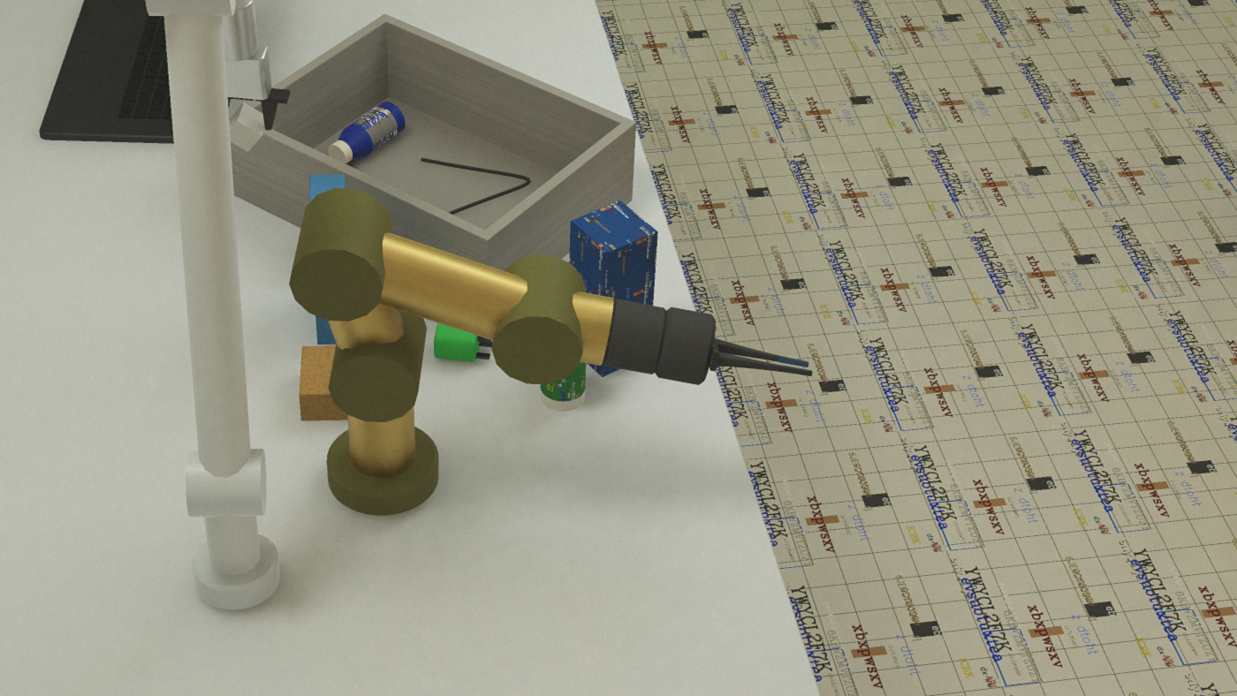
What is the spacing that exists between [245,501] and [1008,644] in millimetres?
1479

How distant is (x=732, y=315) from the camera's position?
3732 mm

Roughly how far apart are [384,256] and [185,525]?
0.389 metres

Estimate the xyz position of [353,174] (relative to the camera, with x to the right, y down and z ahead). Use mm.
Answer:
(-312, -205, 2529)

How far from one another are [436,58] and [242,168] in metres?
0.300

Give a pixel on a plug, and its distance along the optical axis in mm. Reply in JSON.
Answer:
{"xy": [459, 344], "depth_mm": 2441}

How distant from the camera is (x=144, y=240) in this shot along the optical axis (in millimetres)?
2611

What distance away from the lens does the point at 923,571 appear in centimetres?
328.5

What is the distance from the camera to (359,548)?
2.234 meters

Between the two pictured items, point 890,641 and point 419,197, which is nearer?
point 419,197

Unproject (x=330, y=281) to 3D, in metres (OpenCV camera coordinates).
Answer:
(-0.279, -0.065, 2.073)

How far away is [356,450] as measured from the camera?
2253 millimetres

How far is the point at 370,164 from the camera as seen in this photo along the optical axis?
2743 mm

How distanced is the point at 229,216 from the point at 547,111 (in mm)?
808

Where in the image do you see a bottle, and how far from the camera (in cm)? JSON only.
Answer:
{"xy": [368, 133], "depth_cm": 272.8}

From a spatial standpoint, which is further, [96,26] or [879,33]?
[879,33]

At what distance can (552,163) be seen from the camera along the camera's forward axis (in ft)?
8.999

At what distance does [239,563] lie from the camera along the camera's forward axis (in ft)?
7.029

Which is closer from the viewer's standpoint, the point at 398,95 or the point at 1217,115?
the point at 398,95
